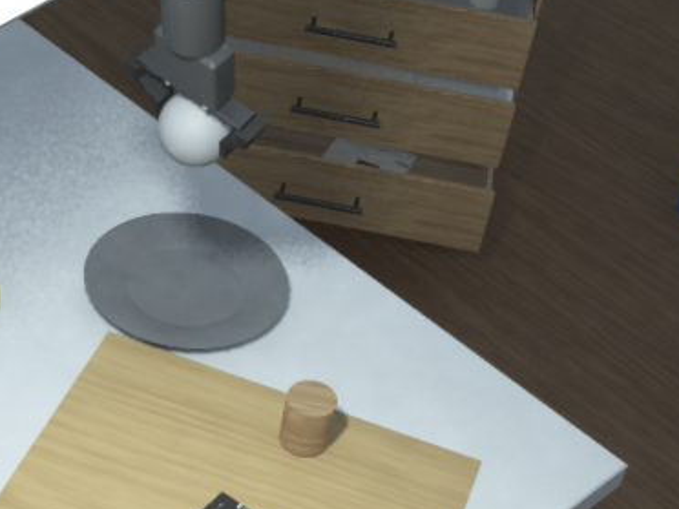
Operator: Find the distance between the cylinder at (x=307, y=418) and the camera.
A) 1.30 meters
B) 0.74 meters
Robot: A)
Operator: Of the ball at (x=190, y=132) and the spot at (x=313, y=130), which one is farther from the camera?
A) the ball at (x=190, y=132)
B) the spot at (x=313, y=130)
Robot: B)
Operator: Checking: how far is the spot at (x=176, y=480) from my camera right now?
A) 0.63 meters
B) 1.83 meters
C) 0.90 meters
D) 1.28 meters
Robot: D)
